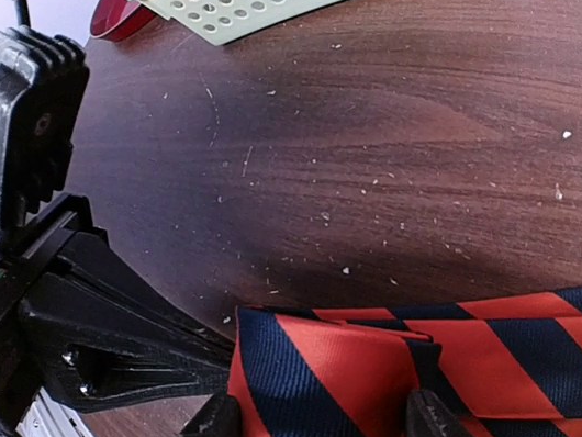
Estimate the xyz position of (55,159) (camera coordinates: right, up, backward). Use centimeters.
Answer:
(-7.3, 1.7, -9.8)

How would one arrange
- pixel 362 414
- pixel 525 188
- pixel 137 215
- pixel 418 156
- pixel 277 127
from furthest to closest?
pixel 137 215, pixel 277 127, pixel 418 156, pixel 525 188, pixel 362 414

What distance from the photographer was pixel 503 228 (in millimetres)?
124

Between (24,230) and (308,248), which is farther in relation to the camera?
(308,248)

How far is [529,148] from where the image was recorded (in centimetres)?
12.4

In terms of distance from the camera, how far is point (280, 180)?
0.19m

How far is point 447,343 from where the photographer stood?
0.12 meters

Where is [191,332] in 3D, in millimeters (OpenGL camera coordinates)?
(-35, -39, -122)

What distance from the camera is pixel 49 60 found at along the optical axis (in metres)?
0.07

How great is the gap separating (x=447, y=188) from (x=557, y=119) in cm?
5.6

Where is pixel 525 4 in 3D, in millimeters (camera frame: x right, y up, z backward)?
(112, 104, -135)

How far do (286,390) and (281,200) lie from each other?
4.58 inches

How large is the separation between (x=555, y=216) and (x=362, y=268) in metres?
0.08

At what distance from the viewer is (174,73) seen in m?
0.29

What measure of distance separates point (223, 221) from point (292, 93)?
82mm

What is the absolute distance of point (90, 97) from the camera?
0.41 metres

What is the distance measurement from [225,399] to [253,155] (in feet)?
0.48

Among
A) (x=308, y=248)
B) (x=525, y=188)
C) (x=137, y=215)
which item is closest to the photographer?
(x=525, y=188)

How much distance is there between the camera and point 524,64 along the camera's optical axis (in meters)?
0.13

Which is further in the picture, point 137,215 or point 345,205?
point 137,215

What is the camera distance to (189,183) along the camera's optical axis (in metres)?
0.23

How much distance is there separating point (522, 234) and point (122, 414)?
27.0 cm

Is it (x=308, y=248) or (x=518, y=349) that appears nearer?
(x=518, y=349)
